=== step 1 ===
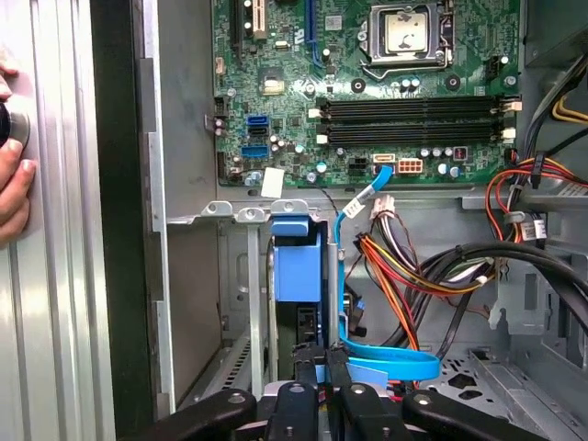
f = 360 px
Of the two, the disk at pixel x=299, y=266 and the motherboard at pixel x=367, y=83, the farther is the motherboard.
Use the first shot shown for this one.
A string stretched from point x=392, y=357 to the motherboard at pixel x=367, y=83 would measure 219 millimeters.
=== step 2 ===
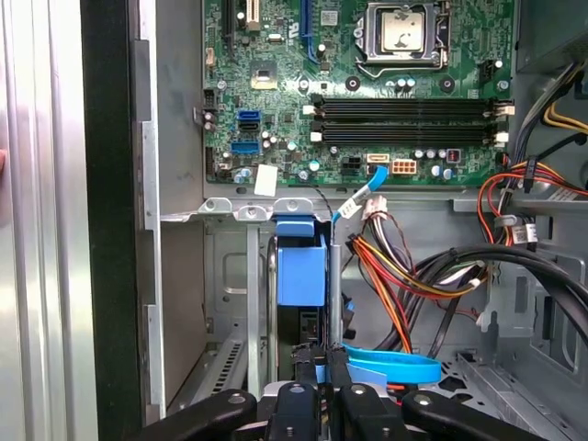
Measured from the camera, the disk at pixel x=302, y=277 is 161 millimeters away.
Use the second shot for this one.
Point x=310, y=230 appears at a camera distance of 156 millimeters.
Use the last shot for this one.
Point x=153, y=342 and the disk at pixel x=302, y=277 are 70 millimeters apart.
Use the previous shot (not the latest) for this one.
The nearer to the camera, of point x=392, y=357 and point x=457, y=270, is point x=392, y=357.
